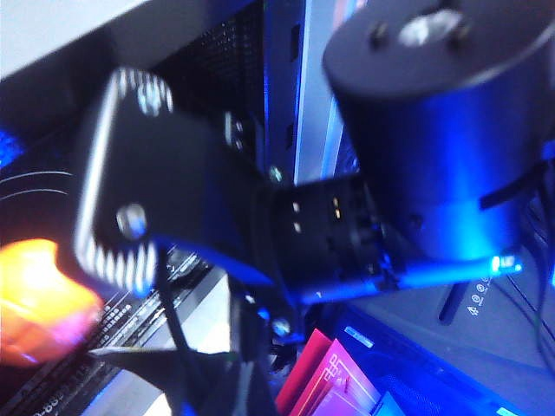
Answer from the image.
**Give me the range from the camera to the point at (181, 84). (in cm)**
About 29.4 cm.

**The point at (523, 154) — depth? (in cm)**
The camera is 9.5 cm from the point at (523, 154).

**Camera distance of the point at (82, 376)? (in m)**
It's about 0.266 m away.

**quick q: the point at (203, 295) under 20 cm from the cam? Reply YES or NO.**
NO

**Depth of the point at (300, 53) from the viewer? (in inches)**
About 10.5 in from the camera.

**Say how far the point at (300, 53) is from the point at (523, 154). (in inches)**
Approximately 7.9 in.

